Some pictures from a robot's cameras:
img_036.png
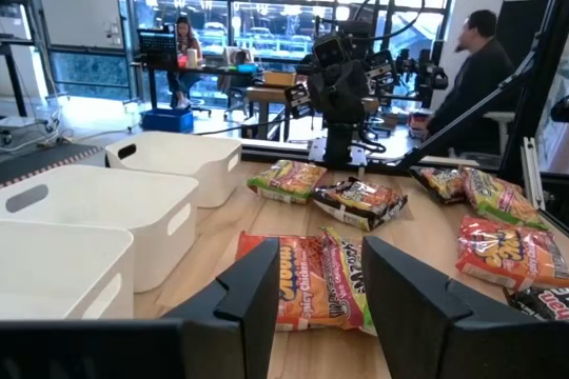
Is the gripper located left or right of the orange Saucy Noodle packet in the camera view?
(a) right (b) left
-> (b)
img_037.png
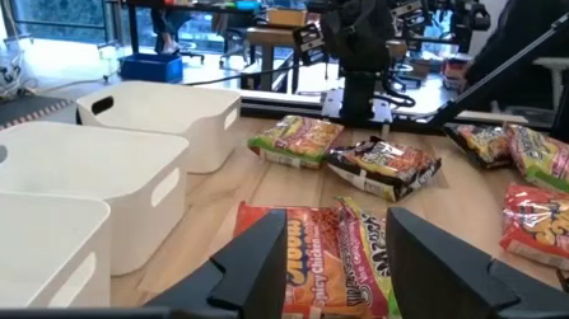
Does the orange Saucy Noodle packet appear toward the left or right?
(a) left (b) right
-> (b)
